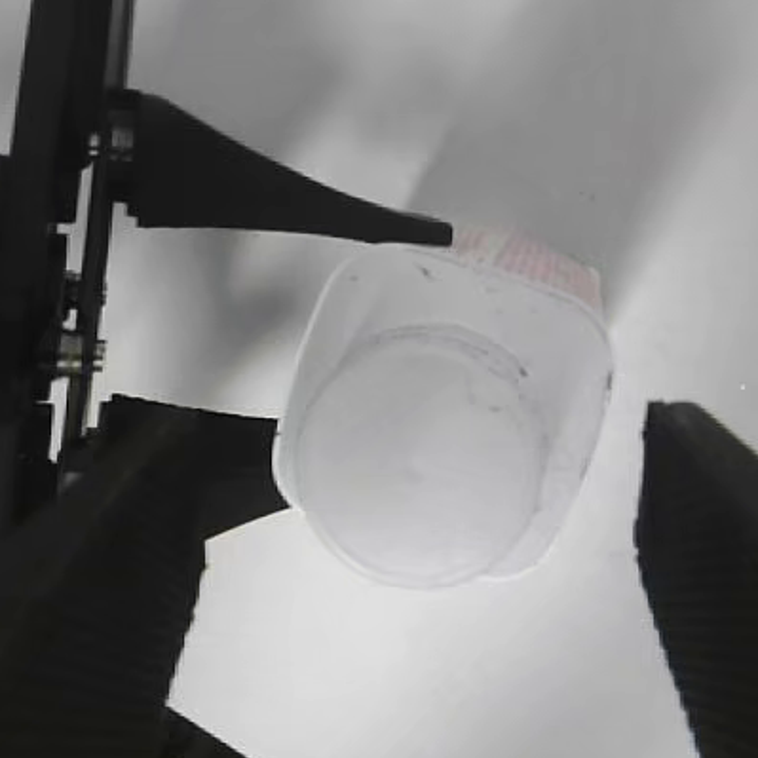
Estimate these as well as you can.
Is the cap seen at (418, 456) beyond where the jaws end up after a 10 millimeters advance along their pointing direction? Yes
